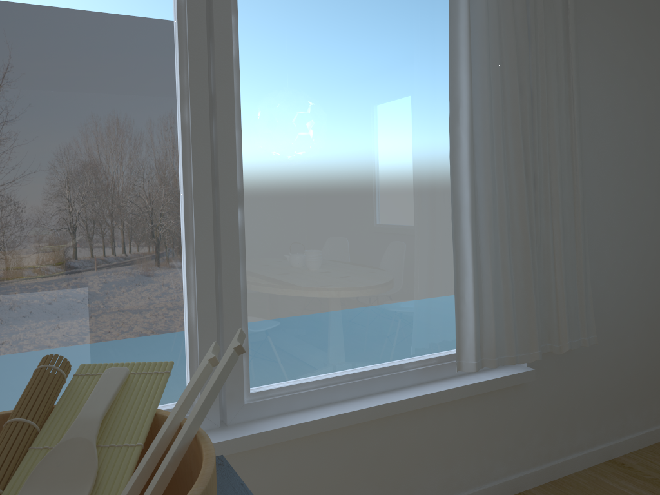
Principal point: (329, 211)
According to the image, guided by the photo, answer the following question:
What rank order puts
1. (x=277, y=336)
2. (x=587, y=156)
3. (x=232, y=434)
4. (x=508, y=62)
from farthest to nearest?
1. (x=587, y=156)
2. (x=508, y=62)
3. (x=277, y=336)
4. (x=232, y=434)

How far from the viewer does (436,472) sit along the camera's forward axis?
90.5 inches

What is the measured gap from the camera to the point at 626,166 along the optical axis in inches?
112

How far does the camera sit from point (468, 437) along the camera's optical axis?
238cm

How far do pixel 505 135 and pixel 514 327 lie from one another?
0.78m

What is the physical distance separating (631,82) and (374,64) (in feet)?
4.79

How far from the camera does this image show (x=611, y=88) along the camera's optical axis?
2.78 meters

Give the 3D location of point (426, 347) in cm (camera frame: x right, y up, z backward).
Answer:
(40, -57, -239)

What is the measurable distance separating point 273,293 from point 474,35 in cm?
131

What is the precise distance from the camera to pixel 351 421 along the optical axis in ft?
6.75

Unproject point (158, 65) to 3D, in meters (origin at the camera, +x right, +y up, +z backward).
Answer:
(-0.56, 0.48, -1.87)

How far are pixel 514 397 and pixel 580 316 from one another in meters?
0.47

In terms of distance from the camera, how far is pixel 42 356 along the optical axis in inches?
67.7

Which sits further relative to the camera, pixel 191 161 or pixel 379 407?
pixel 379 407

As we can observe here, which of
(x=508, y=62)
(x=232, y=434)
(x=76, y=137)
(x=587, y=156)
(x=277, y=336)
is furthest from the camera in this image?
(x=587, y=156)

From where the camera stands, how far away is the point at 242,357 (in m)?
1.98

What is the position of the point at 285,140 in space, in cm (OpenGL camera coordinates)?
(-16, 26, -208)

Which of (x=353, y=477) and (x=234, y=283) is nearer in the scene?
(x=234, y=283)

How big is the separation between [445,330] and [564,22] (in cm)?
146

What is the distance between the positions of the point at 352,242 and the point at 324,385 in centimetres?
55

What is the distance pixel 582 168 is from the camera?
8.50 feet

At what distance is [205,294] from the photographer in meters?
1.92

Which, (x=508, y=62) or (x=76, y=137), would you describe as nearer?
(x=76, y=137)
